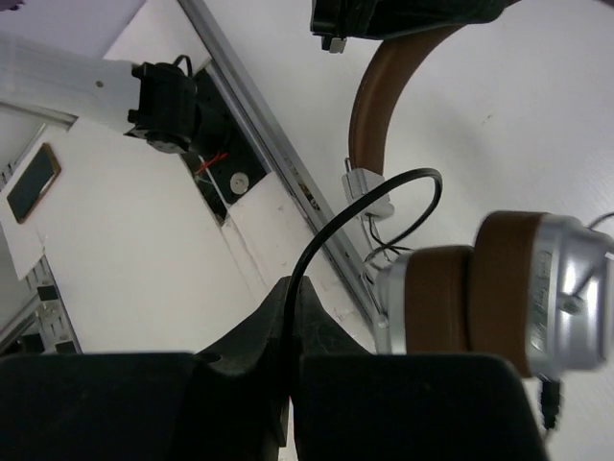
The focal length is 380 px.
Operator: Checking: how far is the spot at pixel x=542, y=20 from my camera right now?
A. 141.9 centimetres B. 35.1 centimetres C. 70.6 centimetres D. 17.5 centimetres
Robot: B
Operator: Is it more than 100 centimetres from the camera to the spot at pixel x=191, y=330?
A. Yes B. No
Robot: B
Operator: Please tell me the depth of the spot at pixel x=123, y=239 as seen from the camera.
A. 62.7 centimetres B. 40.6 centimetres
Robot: A
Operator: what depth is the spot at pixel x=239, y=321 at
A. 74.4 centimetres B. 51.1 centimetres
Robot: B
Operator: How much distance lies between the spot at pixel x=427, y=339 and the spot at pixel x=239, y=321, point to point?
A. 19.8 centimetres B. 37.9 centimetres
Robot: B
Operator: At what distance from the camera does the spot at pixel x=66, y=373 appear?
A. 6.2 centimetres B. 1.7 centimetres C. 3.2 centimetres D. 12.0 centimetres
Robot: C
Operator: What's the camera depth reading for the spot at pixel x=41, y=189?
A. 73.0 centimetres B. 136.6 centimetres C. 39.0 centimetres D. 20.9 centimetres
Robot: A
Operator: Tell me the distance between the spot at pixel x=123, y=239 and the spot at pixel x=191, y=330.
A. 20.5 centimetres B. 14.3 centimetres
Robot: A
